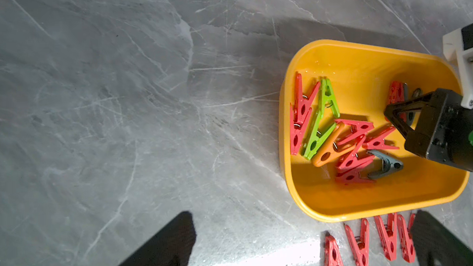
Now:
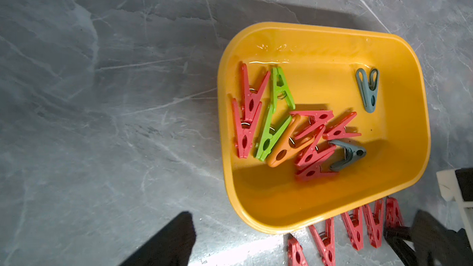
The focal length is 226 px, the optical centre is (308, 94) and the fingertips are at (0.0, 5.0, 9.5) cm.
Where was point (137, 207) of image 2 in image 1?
[208, 184]
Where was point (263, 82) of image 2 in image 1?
[314, 91]
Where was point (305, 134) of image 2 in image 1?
[346, 140]
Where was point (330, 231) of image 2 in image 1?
[364, 236]
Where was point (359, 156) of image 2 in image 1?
[396, 169]
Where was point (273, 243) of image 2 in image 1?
[311, 237]
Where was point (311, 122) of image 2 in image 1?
[353, 131]
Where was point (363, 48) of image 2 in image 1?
[406, 67]
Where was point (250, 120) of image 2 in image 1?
[301, 123]
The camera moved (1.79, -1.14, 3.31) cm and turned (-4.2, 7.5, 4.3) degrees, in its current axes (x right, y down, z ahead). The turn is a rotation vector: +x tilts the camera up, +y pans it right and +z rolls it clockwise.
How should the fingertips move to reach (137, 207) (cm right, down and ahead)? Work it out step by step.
In image 1: (208, 184)
Lens distortion: small
Corrected for the turn = (208, 184) rotated by (4.2, -7.5, -4.3) degrees = (181, 179)
Parallax in x = 181 - 137 = 44 px
Pixels from centre = 181 - 308 = -127 px
Depth = (focal length * move right - pixels from centre * move ahead) / parallax = (226 * 1.79 - (-127) * 3.31) / 44 = (404.54 - (-420.37)) / 44 = 824.91 / 44 = 18.7 cm
Right of the camera ≈ -14.1 cm
Down from the camera ≈ 8.8 cm
From the fingertips = (right, down, depth) - fingertips = (-14.1, 8.8, 18.7) - (0.0, 5.0, 9.5) = (-14.1, 3.8, 9.2) cm
Between the fingers? no
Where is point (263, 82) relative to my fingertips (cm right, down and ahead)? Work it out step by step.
In image 1: (314, 91)
Lens distortion: small
Corrected for the turn = (314, 91) rotated by (4.2, -7.5, -4.3) degrees = (283, 75)
Parallax in x = 283 - 263 = 20 px
Pixels from centre = 283 - 308 = -25 px
Depth = (focal length * move right - pixels from centre * move ahead) / parallax = (226 * 1.79 - (-25) * 3.31) / 20 = (404.54 - (-82.75)) / 20 = 487.29 / 20 = 24.4 cm
Right of the camera = (x - centre x) * depth / focal length = (263 - 308) * 24.4 / 226 = -4.9 cm
Down from the camera = (y - centre y) * depth / focal length = (82 - 94) * 24.4 / 226 = -1.3 cm
From the fingertips = (right, down, depth) - fingertips = (-4.9, -1.3, 24.4) - (0.0, 5.0, 9.5) = (-4.9, -6.3, 14.9) cm
Between the fingers? no
